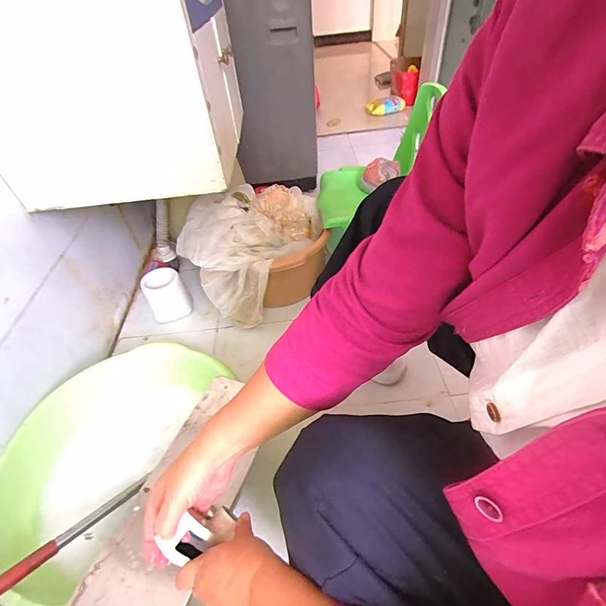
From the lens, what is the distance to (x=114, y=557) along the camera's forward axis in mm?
494

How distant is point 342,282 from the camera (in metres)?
0.34

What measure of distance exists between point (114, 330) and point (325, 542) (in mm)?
976

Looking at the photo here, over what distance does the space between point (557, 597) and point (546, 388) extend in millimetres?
107

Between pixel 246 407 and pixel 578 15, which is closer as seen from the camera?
pixel 578 15

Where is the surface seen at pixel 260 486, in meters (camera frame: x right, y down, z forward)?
(-0.088, 0.377, 0.717)

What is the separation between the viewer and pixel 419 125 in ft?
3.24

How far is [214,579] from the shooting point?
36.6 centimetres

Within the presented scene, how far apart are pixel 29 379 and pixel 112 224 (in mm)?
535

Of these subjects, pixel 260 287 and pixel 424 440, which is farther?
pixel 260 287

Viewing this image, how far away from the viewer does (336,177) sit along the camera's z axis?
1.10 m

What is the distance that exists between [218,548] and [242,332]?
26.15 inches

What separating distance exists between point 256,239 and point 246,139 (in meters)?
0.49

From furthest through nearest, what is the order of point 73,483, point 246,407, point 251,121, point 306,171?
point 306,171, point 251,121, point 73,483, point 246,407

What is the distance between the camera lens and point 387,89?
2489 millimetres

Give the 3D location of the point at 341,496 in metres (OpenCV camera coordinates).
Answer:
(0.030, 0.148, 0.266)

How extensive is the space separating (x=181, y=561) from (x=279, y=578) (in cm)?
15.1

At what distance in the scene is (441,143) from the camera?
0.24 meters

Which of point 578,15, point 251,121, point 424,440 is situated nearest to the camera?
point 578,15

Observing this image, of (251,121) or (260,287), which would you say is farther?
(251,121)

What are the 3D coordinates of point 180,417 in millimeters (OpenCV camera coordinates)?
(-268, 251, 770)

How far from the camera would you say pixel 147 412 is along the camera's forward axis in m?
0.76

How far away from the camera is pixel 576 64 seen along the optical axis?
14.5 cm
